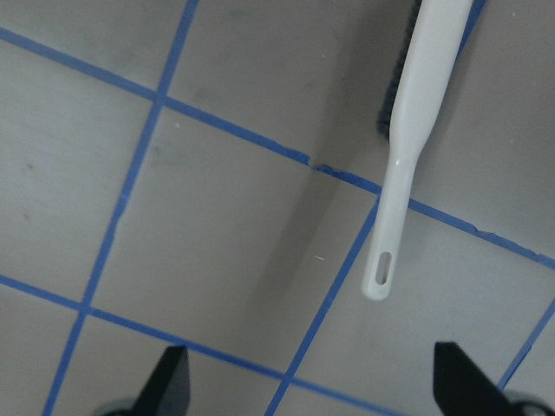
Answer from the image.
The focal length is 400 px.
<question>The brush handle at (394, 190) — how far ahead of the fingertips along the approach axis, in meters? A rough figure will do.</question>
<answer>0.20</answer>
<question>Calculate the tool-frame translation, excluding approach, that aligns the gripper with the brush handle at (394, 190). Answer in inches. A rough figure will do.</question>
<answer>right 3; up 2</answer>
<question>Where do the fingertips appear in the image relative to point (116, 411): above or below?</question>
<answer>above</answer>
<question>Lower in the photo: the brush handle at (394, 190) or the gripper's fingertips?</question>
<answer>the gripper's fingertips</answer>
